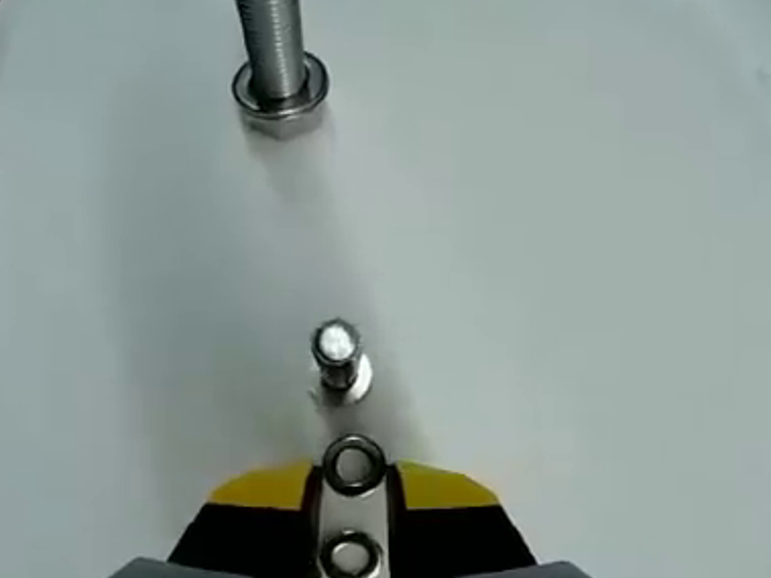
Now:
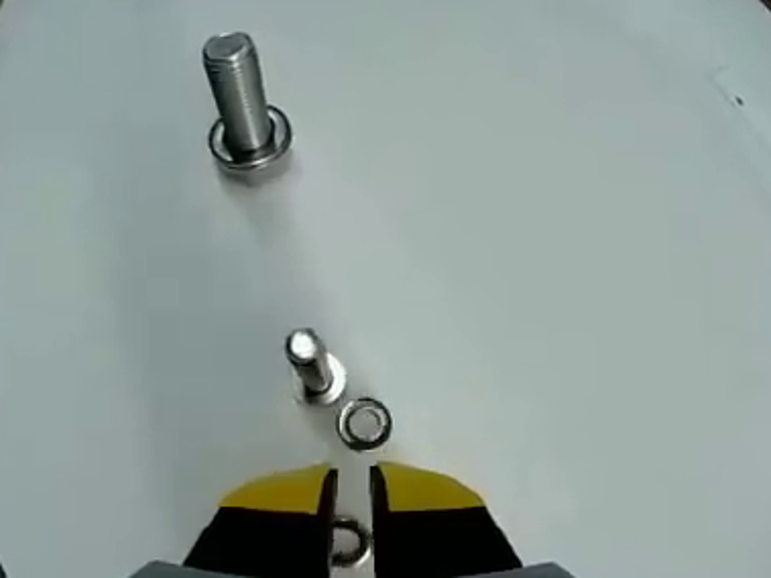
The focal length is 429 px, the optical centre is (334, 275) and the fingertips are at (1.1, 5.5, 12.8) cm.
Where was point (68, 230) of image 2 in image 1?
[70, 180]
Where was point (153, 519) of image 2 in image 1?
[138, 507]
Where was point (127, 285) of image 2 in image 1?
[129, 244]
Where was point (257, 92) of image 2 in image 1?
[294, 32]
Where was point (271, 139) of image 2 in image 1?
[304, 88]
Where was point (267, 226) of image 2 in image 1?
[294, 187]
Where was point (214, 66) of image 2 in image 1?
out of view
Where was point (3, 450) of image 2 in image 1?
out of view
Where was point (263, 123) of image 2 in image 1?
[297, 69]
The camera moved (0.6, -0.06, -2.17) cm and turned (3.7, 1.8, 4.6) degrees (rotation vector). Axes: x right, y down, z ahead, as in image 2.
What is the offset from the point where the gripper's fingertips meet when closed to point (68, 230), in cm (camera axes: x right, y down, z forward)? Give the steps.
In image 1: (70, 180)
Lens distortion: large, but it mostly cancels out here
With the camera's turn undone = (70, 180) rotated by (-3.7, -1.8, -4.6) degrees = (48, 229)
Disparity in x = 48 - 68 = -20 px
Pixels from centre = 48 - 334 = -286 px
Depth = (focal length * move right - pixels from centre * move ahead) / disparity = (429 * 0.6 - (-286) * (-2.17)) / (-20) = (257.4 - 620.62) / (-20) = -363.22 / (-20) = 18.2 cm
Right of the camera ~ -13.2 cm
Down from the camera ~ -2.2 cm
From the fingertips = (right, down, depth) - fingertips = (-13.2, -2.2, 18.2) - (1.1, 5.5, 12.8) = (-14.3, -7.7, 5.4) cm
Between the fingers? no
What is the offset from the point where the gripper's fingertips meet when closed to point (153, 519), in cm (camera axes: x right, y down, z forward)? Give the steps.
In image 1: (138, 507)
Lens distortion: large, but it mostly cancels out here
With the camera's turn undone = (138, 507) rotated by (-3.7, -1.8, -4.6) degrees = (135, 565)
Disparity in y = 565 - 519 = 46 px
Pixels from centre = 565 - 275 = 290 px
Depth = (focal length * move down - pixels from centre * move ahead) / disparity = (429 * (-0.06) - 290 * (-2.17)) / 46 = (-25.74 - (-629.3)) / 46 = 603.56 / 46 = 13.1 cm
Right of the camera ~ -6.8 cm
Down from the camera ~ 9.2 cm
From the fingertips = (right, down, depth) - fingertips = (-6.8, 9.2, 13.1) - (1.1, 5.5, 12.8) = (-7.9, 3.7, 0.3) cm
Between the fingers? no
